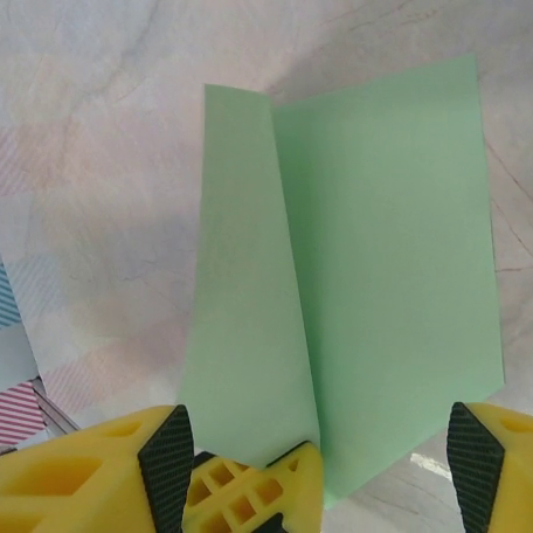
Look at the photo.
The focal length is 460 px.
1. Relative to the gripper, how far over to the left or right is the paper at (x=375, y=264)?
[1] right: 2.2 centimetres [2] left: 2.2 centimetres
[1] right: 2.2 centimetres
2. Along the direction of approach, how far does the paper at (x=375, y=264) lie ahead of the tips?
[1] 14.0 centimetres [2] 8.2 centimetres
[2] 8.2 centimetres
